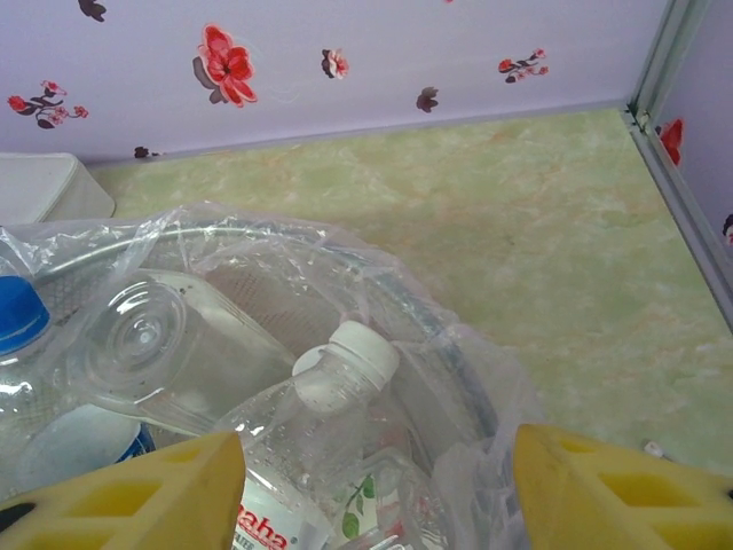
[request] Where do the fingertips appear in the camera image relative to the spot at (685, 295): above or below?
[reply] below
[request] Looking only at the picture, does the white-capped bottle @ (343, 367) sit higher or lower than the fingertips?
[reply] higher
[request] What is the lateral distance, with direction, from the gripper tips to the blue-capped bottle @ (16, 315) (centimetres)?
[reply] 14.2 centimetres left
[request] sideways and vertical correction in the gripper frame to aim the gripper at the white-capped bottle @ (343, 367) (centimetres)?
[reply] 1.3 centimetres left; 4.1 centimetres down
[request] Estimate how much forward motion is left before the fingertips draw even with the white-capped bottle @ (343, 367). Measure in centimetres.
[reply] around 8.4 centimetres
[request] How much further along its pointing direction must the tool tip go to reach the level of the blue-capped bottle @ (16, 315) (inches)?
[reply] around 3.3 inches
